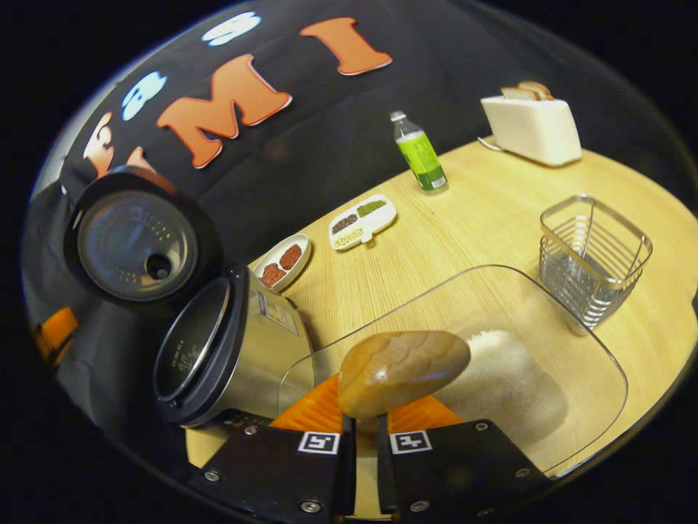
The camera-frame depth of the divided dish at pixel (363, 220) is 48.9 cm.
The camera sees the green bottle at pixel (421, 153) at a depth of 36.1 cm.
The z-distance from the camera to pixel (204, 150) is 50.5 cm.
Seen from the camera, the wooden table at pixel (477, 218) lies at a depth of 31.6 cm.
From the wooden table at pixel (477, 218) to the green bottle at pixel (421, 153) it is 16.6 cm.
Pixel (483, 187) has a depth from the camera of 36.0 cm.
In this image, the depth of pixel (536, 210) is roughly 25.1 cm.
